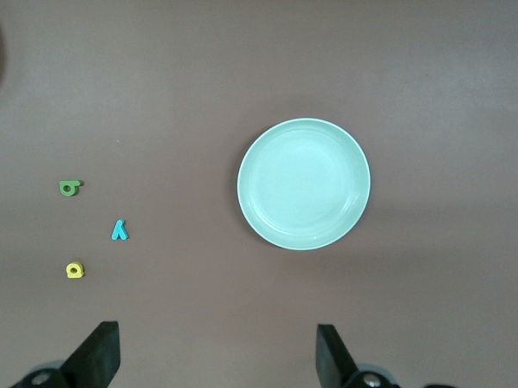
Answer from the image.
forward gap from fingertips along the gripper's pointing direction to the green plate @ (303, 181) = 0.366 metres
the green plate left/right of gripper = right
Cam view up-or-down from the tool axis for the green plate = up
